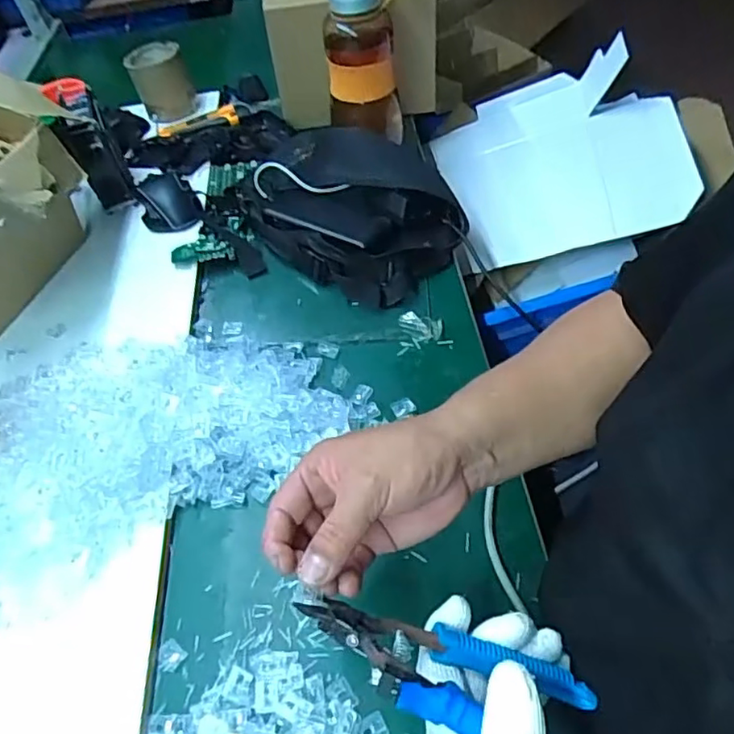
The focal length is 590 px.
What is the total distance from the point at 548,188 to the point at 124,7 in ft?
3.56

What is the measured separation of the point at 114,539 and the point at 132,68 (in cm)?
71.2

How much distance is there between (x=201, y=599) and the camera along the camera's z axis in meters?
0.45

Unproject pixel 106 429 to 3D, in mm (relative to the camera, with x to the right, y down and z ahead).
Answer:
(-214, 52, 482)

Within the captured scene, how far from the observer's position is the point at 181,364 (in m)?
0.55

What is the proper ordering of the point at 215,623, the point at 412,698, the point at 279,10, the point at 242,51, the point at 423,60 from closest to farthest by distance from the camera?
the point at 412,698, the point at 215,623, the point at 279,10, the point at 423,60, the point at 242,51

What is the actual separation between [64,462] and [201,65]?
3.655ft

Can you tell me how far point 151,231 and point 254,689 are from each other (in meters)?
0.54

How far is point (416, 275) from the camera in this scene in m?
0.65

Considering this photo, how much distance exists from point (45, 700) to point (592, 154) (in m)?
0.93

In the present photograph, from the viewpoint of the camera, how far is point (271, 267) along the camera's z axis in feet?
2.26

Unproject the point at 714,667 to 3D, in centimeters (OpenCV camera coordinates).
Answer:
(13.9, 12.0, 23.7)

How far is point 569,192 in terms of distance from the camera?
3.091ft

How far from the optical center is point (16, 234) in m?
0.67

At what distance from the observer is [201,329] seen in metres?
0.63

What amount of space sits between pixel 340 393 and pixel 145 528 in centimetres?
20.6

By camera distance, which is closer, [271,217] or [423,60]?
[271,217]

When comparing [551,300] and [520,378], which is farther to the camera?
[551,300]

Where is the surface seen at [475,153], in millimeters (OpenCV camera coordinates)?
(168, -329, 906)

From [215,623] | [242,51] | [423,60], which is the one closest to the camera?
[215,623]

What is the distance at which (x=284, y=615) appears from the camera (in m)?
0.44

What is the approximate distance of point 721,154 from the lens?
0.95 m

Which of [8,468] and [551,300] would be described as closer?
[8,468]
